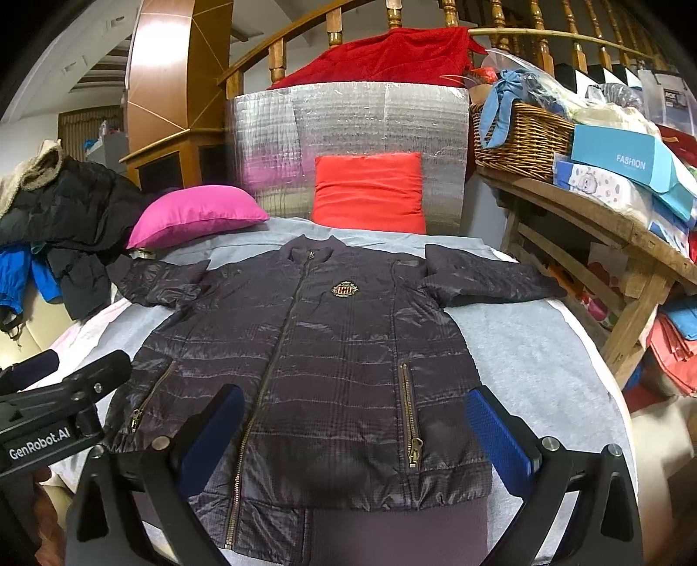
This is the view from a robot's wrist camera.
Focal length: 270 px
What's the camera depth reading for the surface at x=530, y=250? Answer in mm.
Around 949 mm.
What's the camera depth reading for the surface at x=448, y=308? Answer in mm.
Around 457 mm.
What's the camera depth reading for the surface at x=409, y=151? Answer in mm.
Around 911 mm.
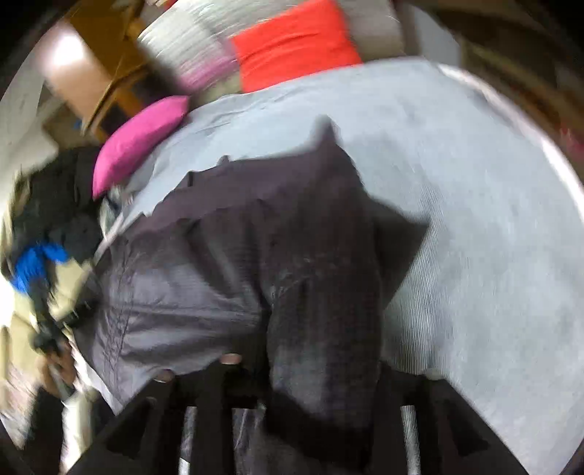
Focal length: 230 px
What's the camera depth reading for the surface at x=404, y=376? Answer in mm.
Around 71 mm.
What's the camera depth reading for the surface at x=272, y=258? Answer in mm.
Around 128 mm.
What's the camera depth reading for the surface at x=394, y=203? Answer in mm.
Around 172 mm.
